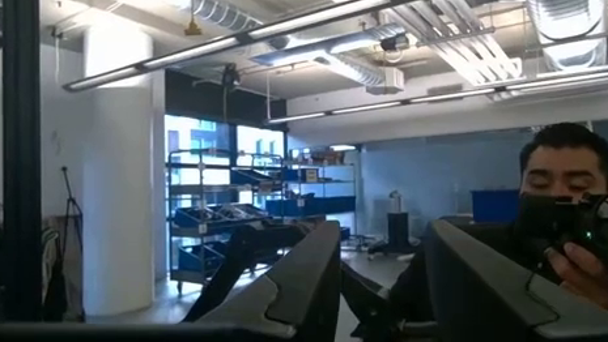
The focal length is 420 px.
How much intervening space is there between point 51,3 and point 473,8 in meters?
3.612

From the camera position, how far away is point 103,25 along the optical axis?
4.163 meters

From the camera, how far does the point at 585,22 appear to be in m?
3.284

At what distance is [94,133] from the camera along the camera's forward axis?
4.435 metres

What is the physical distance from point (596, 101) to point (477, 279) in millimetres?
5411

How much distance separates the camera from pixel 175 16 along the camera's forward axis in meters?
4.153

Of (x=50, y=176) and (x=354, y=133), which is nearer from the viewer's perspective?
(x=50, y=176)

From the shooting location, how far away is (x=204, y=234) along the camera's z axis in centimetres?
484.4

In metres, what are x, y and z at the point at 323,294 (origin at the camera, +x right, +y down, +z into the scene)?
(0.004, 0.022, 0.074)

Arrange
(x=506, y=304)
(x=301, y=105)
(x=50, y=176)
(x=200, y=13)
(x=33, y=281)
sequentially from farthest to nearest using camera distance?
(x=301, y=105), (x=50, y=176), (x=200, y=13), (x=33, y=281), (x=506, y=304)

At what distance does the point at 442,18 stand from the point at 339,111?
235.9cm

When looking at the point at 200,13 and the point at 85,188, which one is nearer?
the point at 200,13

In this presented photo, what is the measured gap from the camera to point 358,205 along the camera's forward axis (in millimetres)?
5411

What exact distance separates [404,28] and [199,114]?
2.963 metres

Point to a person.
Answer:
[568, 170]

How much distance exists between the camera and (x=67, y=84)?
4.392 m

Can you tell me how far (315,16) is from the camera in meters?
2.640

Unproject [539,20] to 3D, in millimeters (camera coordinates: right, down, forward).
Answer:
(1948, -1254, 3288)
